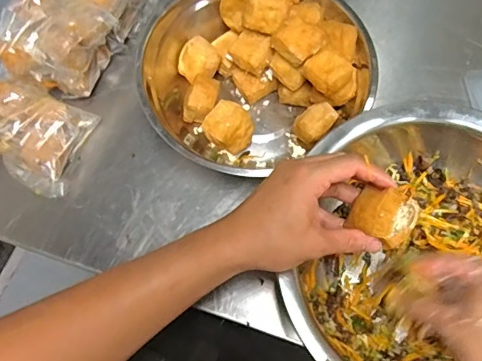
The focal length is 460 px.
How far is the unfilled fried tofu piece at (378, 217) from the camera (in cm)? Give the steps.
Edge pixels: (347, 217), (418, 217)
Real span ≈ 5.8 cm
Span in the image = 418 - 347 = 71 px
Depth = focal length * real span / span in the image = 460 * 5.8 / 71 = 37.6 cm
